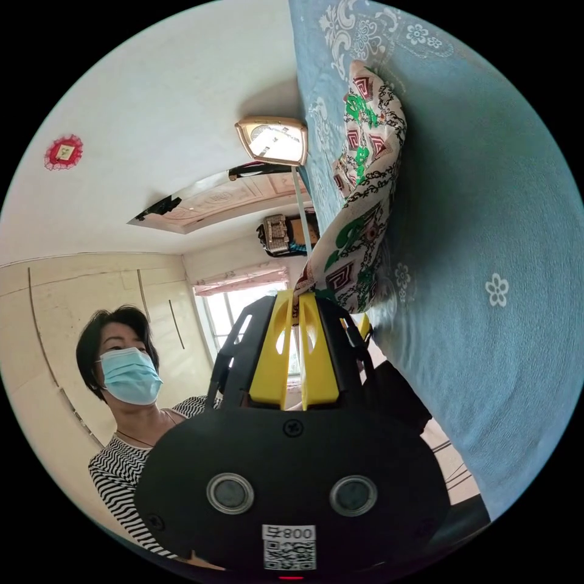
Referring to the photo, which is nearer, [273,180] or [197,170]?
[197,170]

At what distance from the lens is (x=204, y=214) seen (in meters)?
2.252

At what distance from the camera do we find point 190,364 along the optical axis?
368.9 cm

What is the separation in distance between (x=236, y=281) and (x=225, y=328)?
155.9 centimetres

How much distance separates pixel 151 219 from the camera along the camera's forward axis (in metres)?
1.684

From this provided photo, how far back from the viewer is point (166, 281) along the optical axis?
333.8 cm

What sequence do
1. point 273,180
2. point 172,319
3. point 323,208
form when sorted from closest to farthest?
point 323,208, point 273,180, point 172,319

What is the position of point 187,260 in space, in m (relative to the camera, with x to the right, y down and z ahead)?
(-2.829, -0.961, 3.932)

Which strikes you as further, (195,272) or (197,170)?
(195,272)

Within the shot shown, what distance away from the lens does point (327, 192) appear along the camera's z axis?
68.9 cm

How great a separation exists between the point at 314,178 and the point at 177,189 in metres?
1.334

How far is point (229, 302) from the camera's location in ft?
14.371

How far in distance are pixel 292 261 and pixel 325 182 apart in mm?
2912

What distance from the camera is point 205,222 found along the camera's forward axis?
96.67 inches

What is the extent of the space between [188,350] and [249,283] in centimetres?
239.0

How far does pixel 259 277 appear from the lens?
3.803 metres

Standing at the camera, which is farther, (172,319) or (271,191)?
(172,319)

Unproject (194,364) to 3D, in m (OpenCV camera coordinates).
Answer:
(-2.651, 1.787, 3.876)

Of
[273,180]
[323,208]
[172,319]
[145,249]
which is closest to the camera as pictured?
[323,208]

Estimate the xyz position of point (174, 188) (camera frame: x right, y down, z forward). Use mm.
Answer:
(-1137, -1028, 1170)

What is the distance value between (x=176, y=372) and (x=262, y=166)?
167.17 inches

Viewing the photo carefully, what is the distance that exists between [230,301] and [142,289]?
2.250 metres

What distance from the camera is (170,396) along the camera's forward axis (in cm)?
275.5
